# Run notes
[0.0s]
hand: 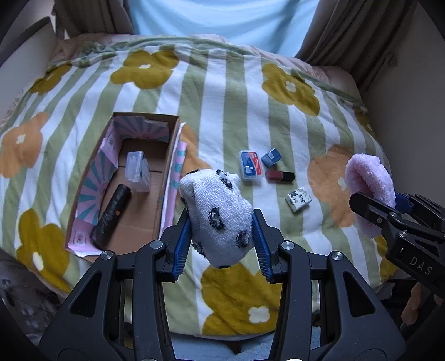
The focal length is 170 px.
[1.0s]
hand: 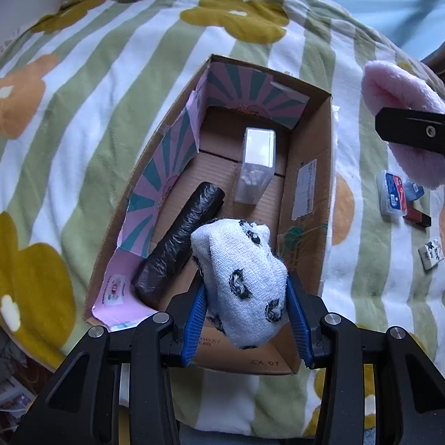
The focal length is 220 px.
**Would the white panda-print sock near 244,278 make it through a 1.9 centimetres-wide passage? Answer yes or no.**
no

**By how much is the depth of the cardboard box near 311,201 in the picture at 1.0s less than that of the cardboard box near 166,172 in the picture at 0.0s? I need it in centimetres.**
6.9 centimetres

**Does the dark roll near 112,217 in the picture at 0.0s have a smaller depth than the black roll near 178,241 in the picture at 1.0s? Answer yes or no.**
no

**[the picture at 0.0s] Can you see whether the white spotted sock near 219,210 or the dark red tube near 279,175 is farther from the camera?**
the dark red tube

